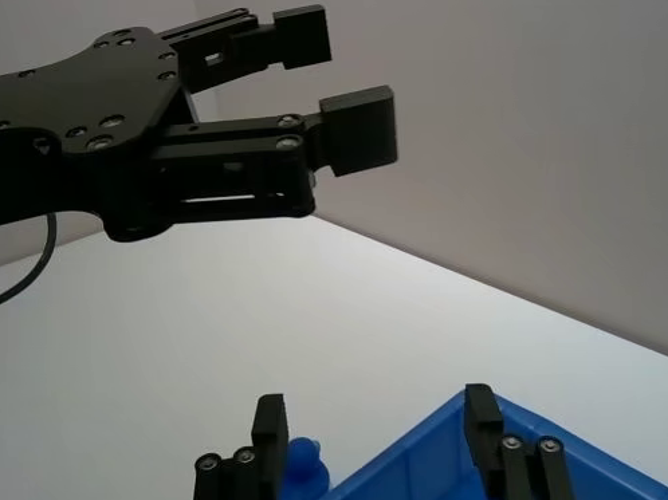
Quick check: how far is the spot at (360,351) from the spot at (105,380) in mm?
=> Approx. 256 mm.
Range to the spot at (330,220) in mm?
=> Approx. 763 mm.
distance the spot at (483,105) and the spot at (330,220)
In mm, please.
=> Approx. 309 mm.
When you look at this picture and think about how far things are from the camera, which would you say is nearer, the spot at (262,132) or the spot at (360,351)?
=> The spot at (262,132).
Which is nearer in depth, the spot at (483,105) or the spot at (427,278)?
=> The spot at (483,105).
Are the camera and the spot at (105,380) separated by more than 300 mm?
=> Yep.
What depth does the camera see the spot at (503,231) at in mm?
=> Approx. 542 mm.
Find the distance between the spot at (503,231) and the spot at (427,278). In mm, please.
=> Approx. 103 mm.
